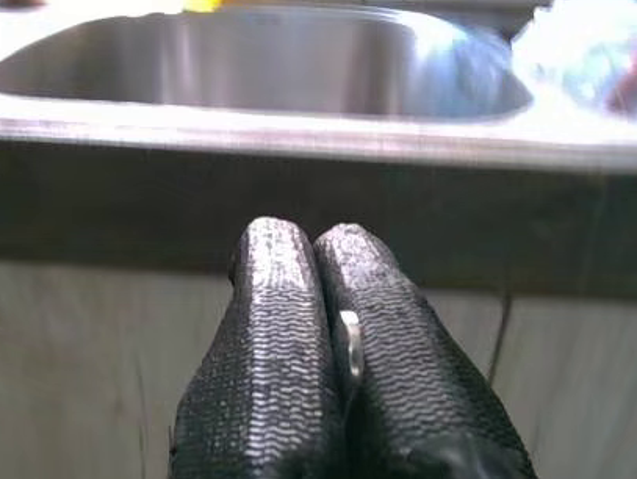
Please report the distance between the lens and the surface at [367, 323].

About 73 mm.

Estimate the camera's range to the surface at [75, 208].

About 355 mm.

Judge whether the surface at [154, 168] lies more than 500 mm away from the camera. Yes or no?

No.

